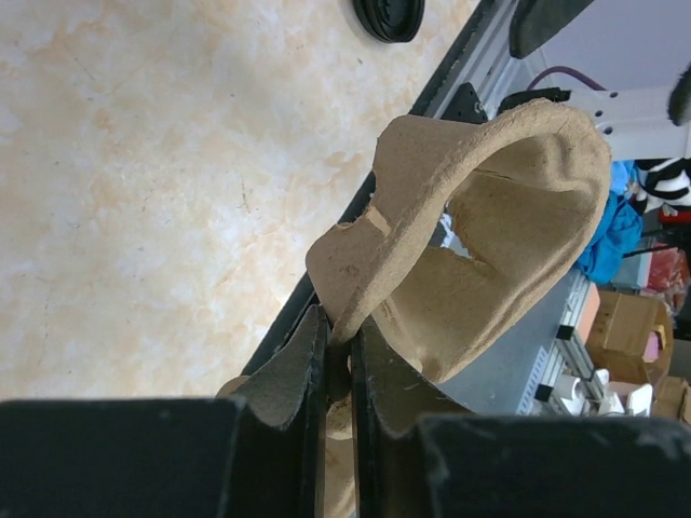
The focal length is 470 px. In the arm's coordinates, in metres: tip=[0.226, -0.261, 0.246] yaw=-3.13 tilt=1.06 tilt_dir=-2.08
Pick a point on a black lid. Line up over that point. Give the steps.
Black lid: pixel (388, 24)
Going straight down, the gripper lands at: (114, 281)
Gap right in the image ≈ 0.254 m
Gap up in the image ≈ 0.255 m
Image right, in the arm's axes = (cos(yaw), sin(yaw)) = (cos(-3.13), sin(-3.13)) = (-1.000, -0.012)
Image up, in the arm's axes = (-sin(yaw), cos(yaw)) = (0.012, -1.000)
Move = gap right × image right + gap up × image up = 0.254 × (-1.000, -0.012) + 0.255 × (0.012, -1.000) = (-0.251, -0.258) m
New position = tip + move = (0.226, -0.261) + (-0.251, -0.258) = (-0.025, -0.519) m
Length of the move = √((-0.251)² + (-0.258)²) = 0.360 m
Lined up before the move (within 0.02 m)? 0.360 ≥ 0.02, so no
